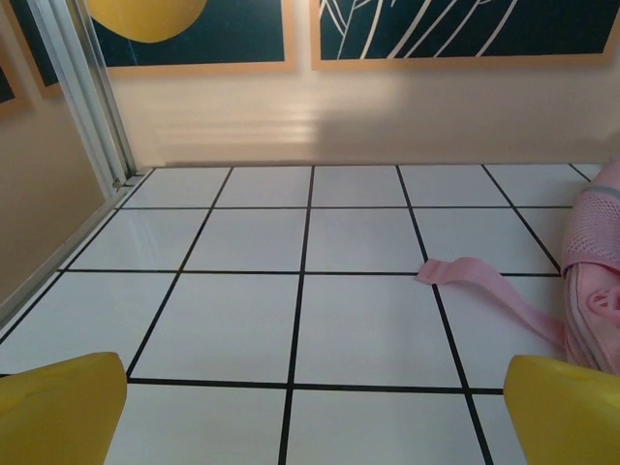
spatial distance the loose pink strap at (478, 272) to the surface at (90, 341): 27 centimetres
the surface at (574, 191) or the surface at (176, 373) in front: the surface at (176, 373)
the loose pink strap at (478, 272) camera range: 27 centimetres
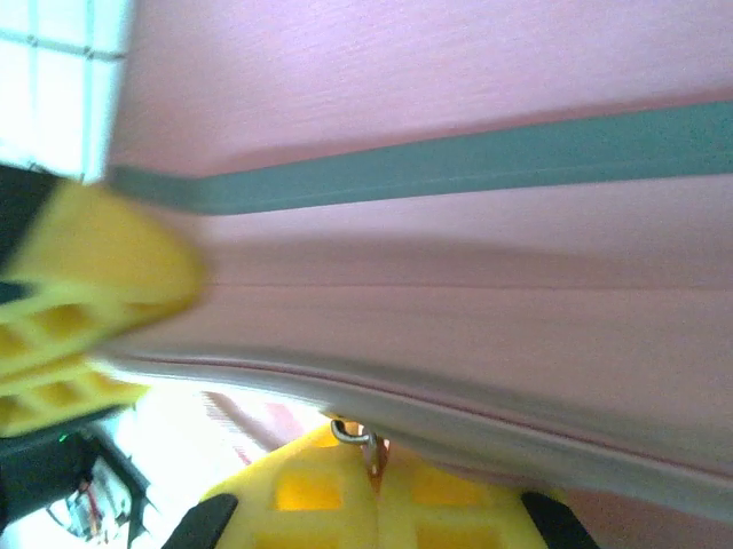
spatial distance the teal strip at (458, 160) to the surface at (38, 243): 9 centimetres
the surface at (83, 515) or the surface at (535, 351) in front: the surface at (535, 351)
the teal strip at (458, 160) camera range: 8 centimetres
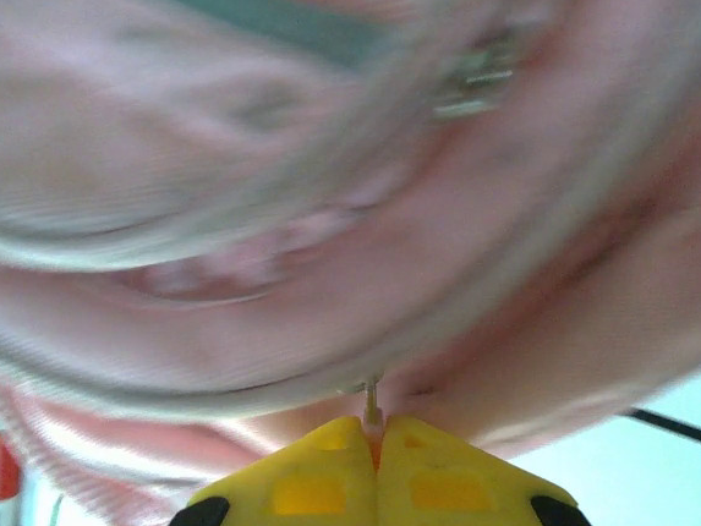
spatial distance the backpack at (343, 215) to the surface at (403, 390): 4 centimetres
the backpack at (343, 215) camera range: 11 centimetres
